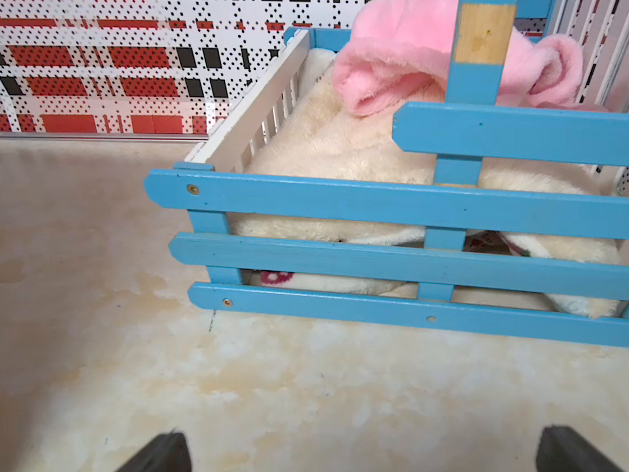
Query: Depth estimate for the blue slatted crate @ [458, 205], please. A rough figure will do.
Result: 18 cm
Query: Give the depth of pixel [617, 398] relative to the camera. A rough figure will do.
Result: 19 cm
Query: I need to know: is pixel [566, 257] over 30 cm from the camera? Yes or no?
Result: no
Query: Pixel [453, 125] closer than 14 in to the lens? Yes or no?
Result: yes
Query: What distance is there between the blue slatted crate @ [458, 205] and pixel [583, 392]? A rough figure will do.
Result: 13 cm
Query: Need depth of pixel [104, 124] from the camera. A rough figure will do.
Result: 53 cm
